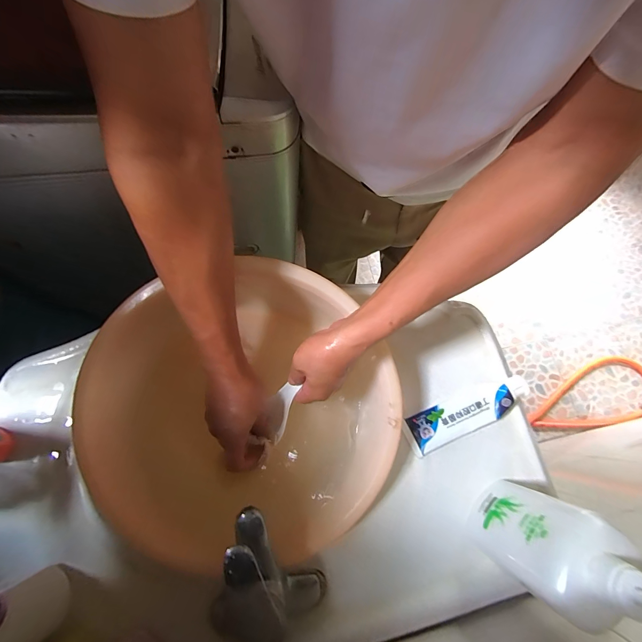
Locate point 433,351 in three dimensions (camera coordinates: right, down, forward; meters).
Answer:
(0.168, 0.046, 0.492)

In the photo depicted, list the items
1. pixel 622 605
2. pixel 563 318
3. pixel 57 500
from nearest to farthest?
pixel 622 605 < pixel 57 500 < pixel 563 318

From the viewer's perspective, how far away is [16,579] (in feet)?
1.179

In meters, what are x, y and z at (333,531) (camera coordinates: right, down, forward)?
(0.015, 0.253, 0.398)

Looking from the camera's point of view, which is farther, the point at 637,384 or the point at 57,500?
the point at 637,384

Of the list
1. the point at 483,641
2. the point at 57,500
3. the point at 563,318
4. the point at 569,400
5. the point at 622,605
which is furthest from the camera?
the point at 563,318

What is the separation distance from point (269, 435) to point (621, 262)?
5.996 ft

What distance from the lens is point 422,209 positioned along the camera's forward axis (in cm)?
51.9

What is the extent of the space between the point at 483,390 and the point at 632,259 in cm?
160.9

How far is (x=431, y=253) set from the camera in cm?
29.9

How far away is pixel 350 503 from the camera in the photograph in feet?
1.330

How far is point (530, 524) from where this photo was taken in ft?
1.062

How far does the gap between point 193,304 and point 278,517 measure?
0.296 m

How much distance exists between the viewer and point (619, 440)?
3.802 feet

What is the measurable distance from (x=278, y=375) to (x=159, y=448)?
0.581 feet

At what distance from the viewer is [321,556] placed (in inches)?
15.92

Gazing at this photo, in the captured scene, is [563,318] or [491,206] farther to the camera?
[563,318]

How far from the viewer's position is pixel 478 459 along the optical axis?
18.04 inches

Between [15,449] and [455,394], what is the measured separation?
0.576 metres

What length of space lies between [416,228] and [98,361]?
0.494 meters

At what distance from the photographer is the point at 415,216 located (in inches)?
20.93

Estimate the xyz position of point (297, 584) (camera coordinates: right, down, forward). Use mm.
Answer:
(-27, 304, 382)

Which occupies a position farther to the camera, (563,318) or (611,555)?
(563,318)
